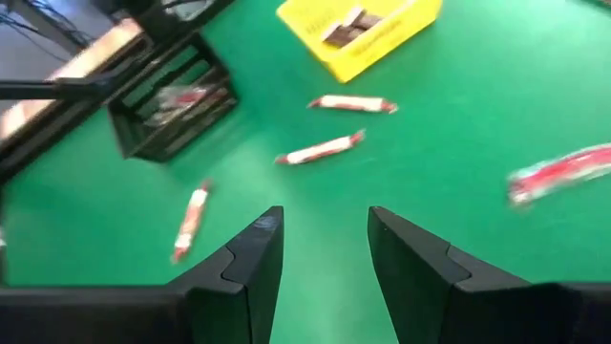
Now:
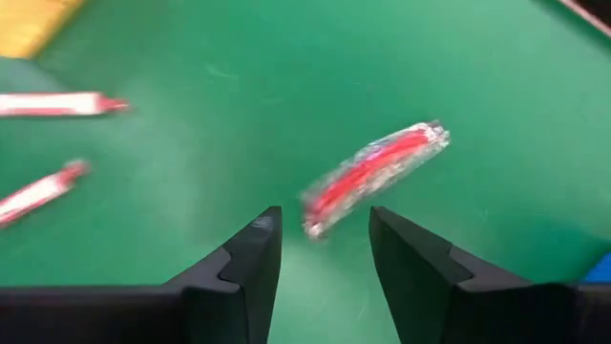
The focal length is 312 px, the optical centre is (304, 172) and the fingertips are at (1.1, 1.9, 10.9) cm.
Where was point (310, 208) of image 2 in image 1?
[518, 183]
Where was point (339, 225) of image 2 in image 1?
[543, 199]
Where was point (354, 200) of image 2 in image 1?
[560, 183]
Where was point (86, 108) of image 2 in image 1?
[376, 106]
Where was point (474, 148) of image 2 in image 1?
out of view
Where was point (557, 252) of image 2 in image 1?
out of view
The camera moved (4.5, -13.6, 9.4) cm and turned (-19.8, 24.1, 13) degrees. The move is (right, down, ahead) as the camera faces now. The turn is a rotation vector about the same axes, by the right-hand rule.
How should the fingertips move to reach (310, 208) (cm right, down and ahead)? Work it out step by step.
Match in image 1: (518, 183)
Lens distortion: small
Without the rotation = (518, 183) rotated by (19.8, -24.1, -13) degrees = (354, 48)
Shift in y = 48 - 208 = -160 px
Pixels from centre = 48 - 172 = -124 px
Depth = (focal length * move down - pixels from centre * move ahead) / shift = (312 * (-13.6) - (-124) * 9.4) / (-160) = (-4243.2 - (-1165.6)) / (-160) = -3077.6 / (-160) = 19.2 cm
Right of the camera = (x - centre x) * depth / focal length = (310 - 304) * 19.2 / 312 = 0.4 cm
Down from the camera = (y - centre y) * depth / focal length = (208 - 172) * 19.2 / 312 = 2.2 cm
From the fingertips = (right, down, depth) - fingertips = (0.4, 2.2, 19.2) - (1.1, 1.9, 10.9) = (-0.7, 0.3, 8.3) cm
If I closed now, would that point be between the fingertips? no
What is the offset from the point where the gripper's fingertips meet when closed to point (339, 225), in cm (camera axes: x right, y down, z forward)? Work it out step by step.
Match in image 1: (543, 199)
Lens distortion: small
Without the rotation = (543, 199) rotated by (19.8, -24.1, -13) degrees = (373, 60)
Shift in y = 60 - 225 = -165 px
Pixels from centre = 60 - 172 = -112 px
Depth = (focal length * move down - pixels from centre * move ahead) / shift = (312 * (-13.6) - (-112) * 9.4) / (-165) = (-4243.2 - (-1052.8)) / (-165) = -3190.4 / (-165) = 19.3 cm
Right of the camera = (x - centre x) * depth / focal length = (339 - 304) * 19.3 / 312 = 2.2 cm
Down from the camera = (y - centre y) * depth / focal length = (225 - 172) * 19.3 / 312 = 3.3 cm
From the fingertips = (right, down, depth) - fingertips = (2.2, 3.3, 19.3) - (1.1, 1.9, 10.9) = (1.1, 1.4, 8.4) cm
If I closed now, would that point be between the fingertips? no
